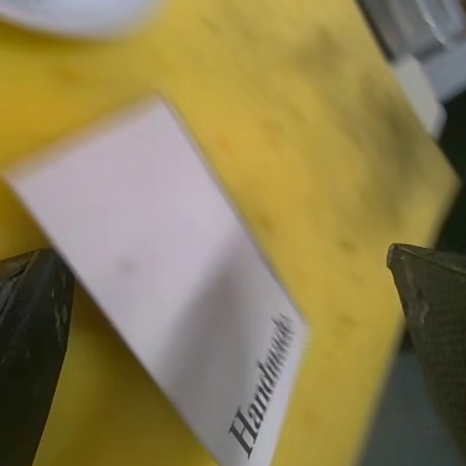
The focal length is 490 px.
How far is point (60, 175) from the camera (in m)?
0.09
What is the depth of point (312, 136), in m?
0.22
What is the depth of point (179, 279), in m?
0.11
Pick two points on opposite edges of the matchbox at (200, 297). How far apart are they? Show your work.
Actual span ≈ 8.0 cm
Opposite edges: (82, 135), (284, 411)
Span in pixels = √((284 − 82)² + (411 − 135)²) = 342 px
